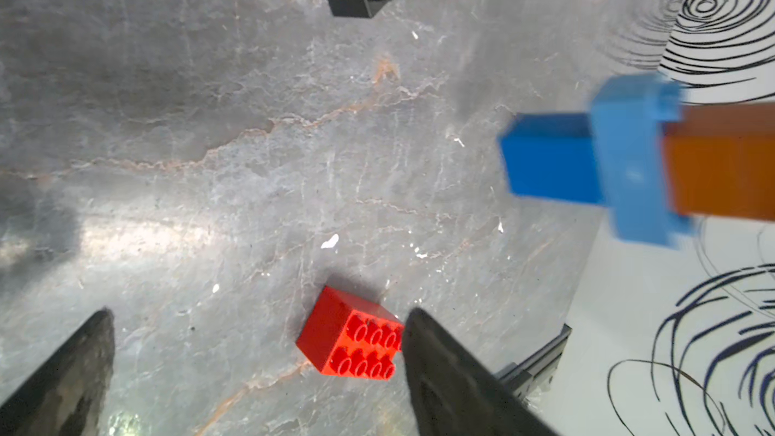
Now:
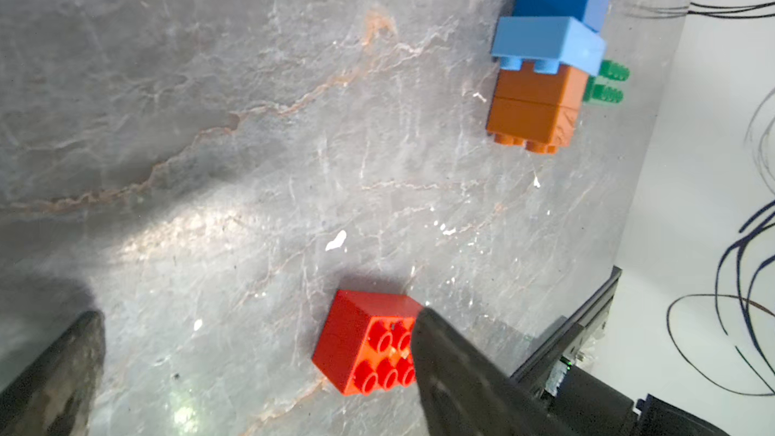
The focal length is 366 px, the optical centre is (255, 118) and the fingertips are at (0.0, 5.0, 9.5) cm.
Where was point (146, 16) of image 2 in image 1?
[224, 35]
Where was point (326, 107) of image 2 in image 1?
[338, 127]
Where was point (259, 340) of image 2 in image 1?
[258, 314]
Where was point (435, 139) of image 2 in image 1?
[419, 171]
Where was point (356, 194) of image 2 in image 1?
[351, 205]
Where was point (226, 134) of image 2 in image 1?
[263, 135]
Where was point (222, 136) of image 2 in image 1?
[259, 136]
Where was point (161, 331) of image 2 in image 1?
[188, 287]
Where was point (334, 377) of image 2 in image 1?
[314, 358]
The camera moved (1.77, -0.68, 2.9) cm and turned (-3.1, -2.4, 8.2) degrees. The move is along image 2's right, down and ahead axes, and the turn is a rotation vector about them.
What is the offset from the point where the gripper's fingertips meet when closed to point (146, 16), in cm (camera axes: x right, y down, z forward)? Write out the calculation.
Same point in image 1: (224, 35)
Lens distortion: small
Without the rotation = (224, 35) rotated by (3.1, 2.4, -8.2) degrees = (226, 19)
Shift in x = 226 - 146 = 80 px
Pixels from centre = 226 - 255 = -29 px
Depth = (focal length * move right - pixels from centre * move ahead) / shift = (366 * 1.77 - (-29) * 2.9) / 80 = (647.82 - (-84.1)) / 80 = 731.92 / 80 = 9.1 cm
Right of the camera: about -2.7 cm
Down from the camera: about -2.4 cm
Offset = (right, down, depth) - fingertips = (-2.7, -2.4, 9.1) - (0.0, 5.0, 9.5) = (-2.7, -7.4, -0.4) cm
Between the fingers? no
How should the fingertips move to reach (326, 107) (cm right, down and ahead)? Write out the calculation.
Same point in image 1: (338, 127)
Lens distortion: small
Without the rotation = (338, 127) rotated by (3.1, 2.4, -8.2) degrees = (353, 94)
Shift in x = 353 - 326 = 27 px
Pixels from centre = 353 - 255 = 98 px
Depth = (focal length * move right - pixels from centre * move ahead) / shift = (366 * 1.77 - 98 * 2.9) / 27 = (647.82 - 284.2) / 27 = 363.62 / 27 = 13.5 cm
Right of the camera = (x - centre x) * depth / focal length = (326 - 255) * 13.5 / 366 = 2.6 cm
Down from the camera = (y - centre y) * depth / focal length = (107 - 118) * 13.5 / 366 = -0.4 cm
Offset = (right, down, depth) - fingertips = (2.6, -0.4, 13.5) - (0.0, 5.0, 9.5) = (2.6, -5.4, 4.0) cm
Between the fingers? no
